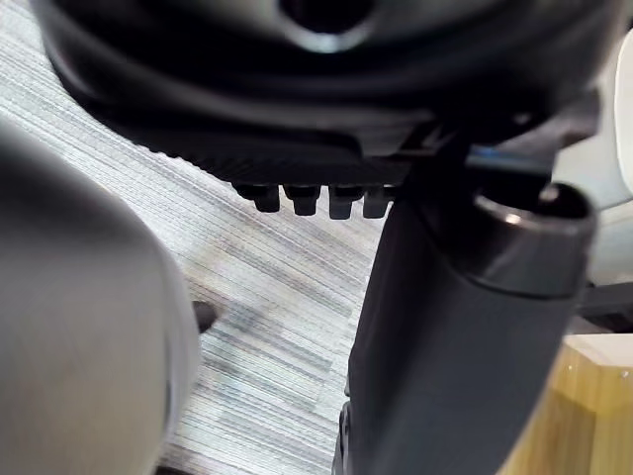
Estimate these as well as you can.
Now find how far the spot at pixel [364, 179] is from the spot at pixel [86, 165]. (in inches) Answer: 25.2
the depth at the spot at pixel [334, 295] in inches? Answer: 25.2
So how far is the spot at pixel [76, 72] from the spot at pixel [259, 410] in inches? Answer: 23.4
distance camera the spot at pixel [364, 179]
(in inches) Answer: 2.6
